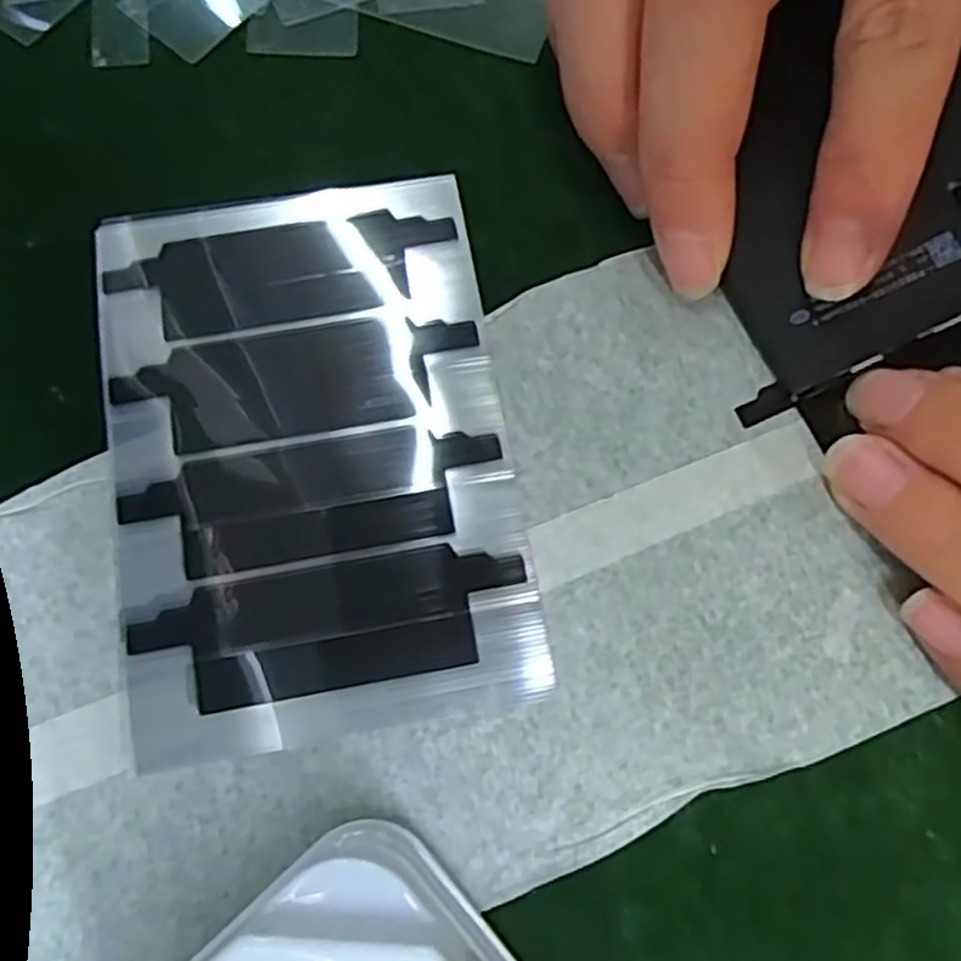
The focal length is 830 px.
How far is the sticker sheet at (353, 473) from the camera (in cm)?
13.9
